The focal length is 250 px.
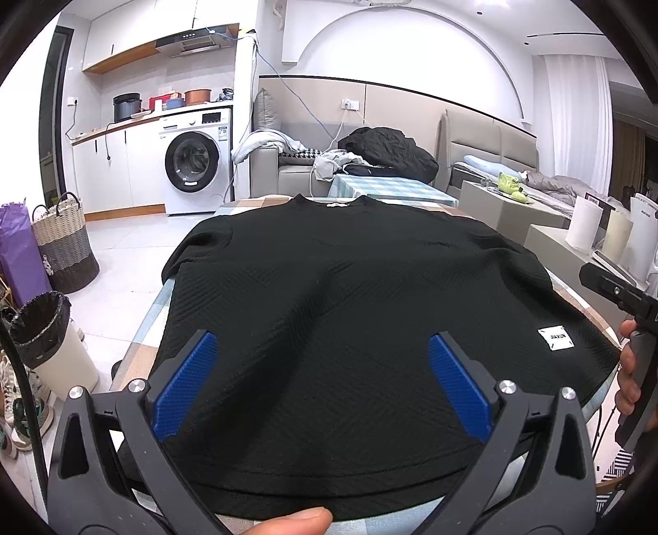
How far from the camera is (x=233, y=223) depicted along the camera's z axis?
1.934ft

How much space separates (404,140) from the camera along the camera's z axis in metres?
1.951

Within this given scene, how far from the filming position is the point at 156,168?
210.4cm

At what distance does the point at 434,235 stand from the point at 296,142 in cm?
178.5

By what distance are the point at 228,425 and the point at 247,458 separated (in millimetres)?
35

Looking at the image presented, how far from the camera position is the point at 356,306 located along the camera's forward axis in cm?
34.7

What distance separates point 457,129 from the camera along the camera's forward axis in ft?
8.178

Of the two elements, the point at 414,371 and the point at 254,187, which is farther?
the point at 254,187

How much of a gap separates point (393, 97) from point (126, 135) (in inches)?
117.18

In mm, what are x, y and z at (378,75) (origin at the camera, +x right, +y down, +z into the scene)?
(641, -2019, 2204)

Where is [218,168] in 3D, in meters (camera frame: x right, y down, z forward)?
(-0.918, -0.821, 2.054)

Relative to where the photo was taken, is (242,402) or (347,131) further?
(347,131)

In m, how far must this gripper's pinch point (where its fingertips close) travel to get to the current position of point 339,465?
0.131

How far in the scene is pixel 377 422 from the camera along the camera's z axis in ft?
0.629

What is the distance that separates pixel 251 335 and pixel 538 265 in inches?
23.15

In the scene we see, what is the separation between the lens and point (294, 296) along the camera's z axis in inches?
13.41

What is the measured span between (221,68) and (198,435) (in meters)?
3.073

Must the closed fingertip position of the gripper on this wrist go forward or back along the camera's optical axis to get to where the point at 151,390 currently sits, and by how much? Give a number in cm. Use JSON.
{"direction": "back", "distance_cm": 5.4}

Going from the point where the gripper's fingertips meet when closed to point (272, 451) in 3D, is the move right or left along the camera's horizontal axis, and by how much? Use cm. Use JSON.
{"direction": "left", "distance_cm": 3.8}

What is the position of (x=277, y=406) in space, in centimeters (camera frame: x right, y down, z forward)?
(-3.9, 13.3, 20.2)

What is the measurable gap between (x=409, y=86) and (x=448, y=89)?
21.90 inches

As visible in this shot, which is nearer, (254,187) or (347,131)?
(254,187)

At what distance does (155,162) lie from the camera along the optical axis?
2074mm

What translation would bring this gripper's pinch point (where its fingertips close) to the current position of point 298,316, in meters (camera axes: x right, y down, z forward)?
(-0.027, 0.035, 0.175)

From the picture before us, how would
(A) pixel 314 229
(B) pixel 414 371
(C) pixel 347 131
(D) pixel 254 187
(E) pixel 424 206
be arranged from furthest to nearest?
(C) pixel 347 131
(D) pixel 254 187
(E) pixel 424 206
(A) pixel 314 229
(B) pixel 414 371

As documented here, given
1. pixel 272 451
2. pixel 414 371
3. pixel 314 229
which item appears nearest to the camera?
pixel 272 451

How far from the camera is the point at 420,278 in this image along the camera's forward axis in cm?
39.8
